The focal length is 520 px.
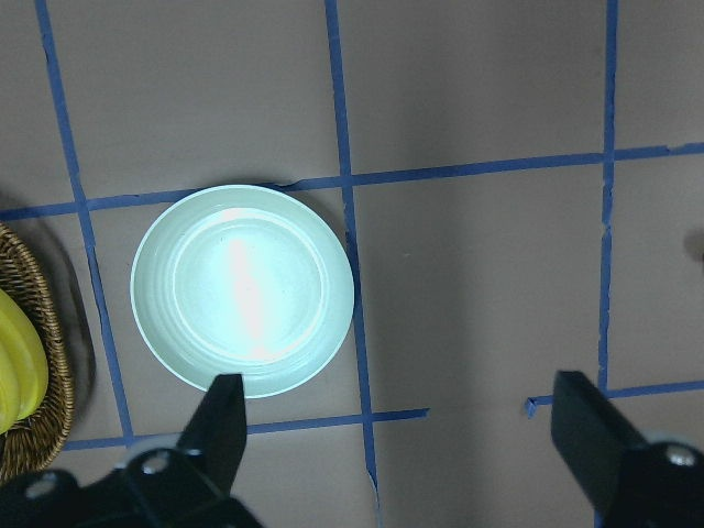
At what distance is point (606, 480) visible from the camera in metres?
0.114

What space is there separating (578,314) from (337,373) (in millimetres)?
241

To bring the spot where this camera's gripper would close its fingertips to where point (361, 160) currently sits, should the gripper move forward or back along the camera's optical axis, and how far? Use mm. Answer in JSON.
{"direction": "forward", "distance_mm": 300}

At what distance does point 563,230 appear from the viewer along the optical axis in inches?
18.90

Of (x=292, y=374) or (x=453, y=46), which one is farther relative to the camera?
(x=292, y=374)

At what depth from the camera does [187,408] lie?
0.508 meters

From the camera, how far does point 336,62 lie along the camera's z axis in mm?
440

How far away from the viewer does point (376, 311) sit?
0.491 metres

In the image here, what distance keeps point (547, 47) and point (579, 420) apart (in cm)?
40.1

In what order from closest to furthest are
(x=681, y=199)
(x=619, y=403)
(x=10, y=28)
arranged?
(x=10, y=28)
(x=681, y=199)
(x=619, y=403)

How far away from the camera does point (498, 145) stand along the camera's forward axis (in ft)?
1.510

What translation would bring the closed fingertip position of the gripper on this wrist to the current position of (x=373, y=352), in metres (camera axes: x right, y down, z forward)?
(0.001, 0.049, 0.342)

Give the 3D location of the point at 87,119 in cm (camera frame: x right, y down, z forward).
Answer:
(-23.6, -12.4, 44.3)

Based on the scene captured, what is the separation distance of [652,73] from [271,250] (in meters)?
0.373

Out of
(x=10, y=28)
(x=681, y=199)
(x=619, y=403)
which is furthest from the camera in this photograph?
(x=619, y=403)

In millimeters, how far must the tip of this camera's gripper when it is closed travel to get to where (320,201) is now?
324

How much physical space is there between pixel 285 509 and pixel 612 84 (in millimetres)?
520

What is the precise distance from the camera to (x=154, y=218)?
0.464 m

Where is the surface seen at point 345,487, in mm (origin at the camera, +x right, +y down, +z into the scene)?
(-15, 234, 534)

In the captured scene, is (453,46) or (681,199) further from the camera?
(681,199)

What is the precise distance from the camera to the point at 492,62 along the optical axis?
1.457 feet

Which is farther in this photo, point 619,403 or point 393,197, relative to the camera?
point 619,403

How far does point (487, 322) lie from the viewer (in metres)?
0.498

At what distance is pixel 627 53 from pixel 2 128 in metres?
0.546

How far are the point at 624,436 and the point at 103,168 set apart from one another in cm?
46.0

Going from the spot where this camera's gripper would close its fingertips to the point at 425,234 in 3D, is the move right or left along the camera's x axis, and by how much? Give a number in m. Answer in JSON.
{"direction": "right", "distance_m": 0.048}

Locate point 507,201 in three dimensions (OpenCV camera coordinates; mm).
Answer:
(135, -56, 472)
